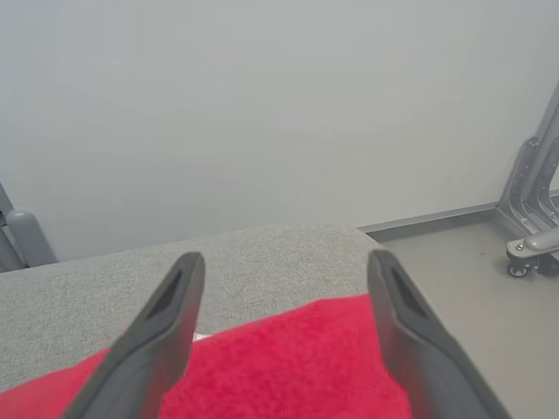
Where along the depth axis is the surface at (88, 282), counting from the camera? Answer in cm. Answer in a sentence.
From the lens, the surface at (88, 282) is about 32.7cm away.
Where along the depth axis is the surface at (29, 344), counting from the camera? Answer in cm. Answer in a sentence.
From the lens, the surface at (29, 344) is about 27.3cm away.
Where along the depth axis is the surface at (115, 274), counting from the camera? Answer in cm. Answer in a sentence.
From the lens, the surface at (115, 274) is about 33.4cm away.
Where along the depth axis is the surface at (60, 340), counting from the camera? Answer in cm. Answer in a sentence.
From the lens, the surface at (60, 340) is about 27.5cm away.
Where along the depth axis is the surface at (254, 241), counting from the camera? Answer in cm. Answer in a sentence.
From the lens, the surface at (254, 241) is about 36.5cm away.
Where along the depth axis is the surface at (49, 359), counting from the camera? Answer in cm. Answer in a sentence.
From the lens, the surface at (49, 359) is about 26.1cm away.
